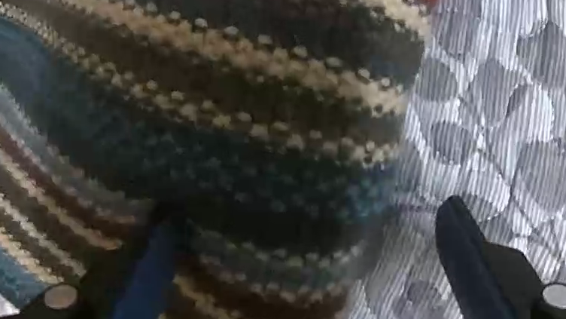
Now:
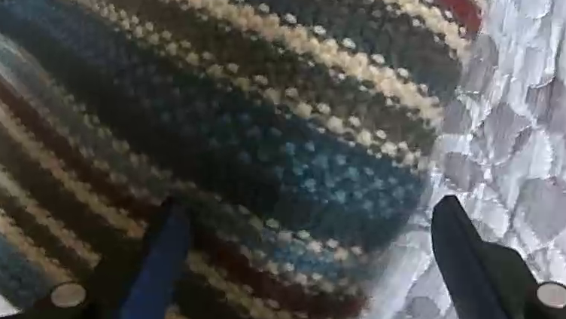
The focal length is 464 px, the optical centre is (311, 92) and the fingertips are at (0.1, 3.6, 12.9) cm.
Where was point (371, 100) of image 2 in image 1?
[298, 99]
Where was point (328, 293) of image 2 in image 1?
[290, 302]
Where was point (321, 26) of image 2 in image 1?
[233, 25]
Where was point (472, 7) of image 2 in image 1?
out of view
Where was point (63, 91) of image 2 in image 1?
[29, 122]
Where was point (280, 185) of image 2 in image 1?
[241, 206]
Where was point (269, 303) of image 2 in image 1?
[232, 313]
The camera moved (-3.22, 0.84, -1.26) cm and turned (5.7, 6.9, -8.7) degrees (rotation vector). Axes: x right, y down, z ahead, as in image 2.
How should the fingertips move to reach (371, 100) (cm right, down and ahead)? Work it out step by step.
In image 1: (298, 99)
Lens distortion: small
Without the rotation = (298, 99) rotated by (-5.7, -6.9, 8.7) degrees = (237, 139)
Parallax in x = 237 - 371 = -134 px
Pixels from centre = 237 - 311 = -74 px
Depth = (focal length * move right - pixels from centre * move ahead) / parallax = (464 * (-3.22) - (-74) * (-1.26)) / (-134) = (-1494.08 - 93.24) / (-134) = -1587.32 / (-134) = 11.8 cm
Right of the camera = (x - centre x) * depth / focal length = (371 - 311) * 11.8 / 464 = 1.5 cm
Down from the camera = (y - centre y) * depth / focal length = (100 - 92) * 11.8 / 464 = 0.2 cm
Offset = (right, down, depth) - fingertips = (1.5, 0.2, 11.8) - (0.1, 3.6, 12.9) = (1.4, -3.4, -1.1) cm
If I closed now, would that point be between the fingertips? no
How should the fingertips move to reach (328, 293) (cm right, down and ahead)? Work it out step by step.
In image 1: (290, 302)
Lens distortion: significant, but it mostly cancels in the depth
Without the rotation = (290, 302) rotated by (-5.7, -6.9, 8.7) degrees = (193, 354)
Parallax in x = 193 - 328 = -135 px
Pixels from centre = 193 - 311 = -118 px
Depth = (focal length * move right - pixels from centre * move ahead) / parallax = (464 * (-3.22) - (-118) * (-1.26)) / (-135) = (-1494.08 - 148.68) / (-135) = -1642.76 / (-135) = 12.2 cm
Right of the camera ≈ 0.5 cm
Down from the camera ≈ 5.6 cm
Offset = (right, down, depth) - fingertips = (0.5, 5.6, 12.2) - (0.1, 3.6, 12.9) = (0.4, 2.0, -0.7) cm
If I closed now, would that point be between the fingertips? maybe
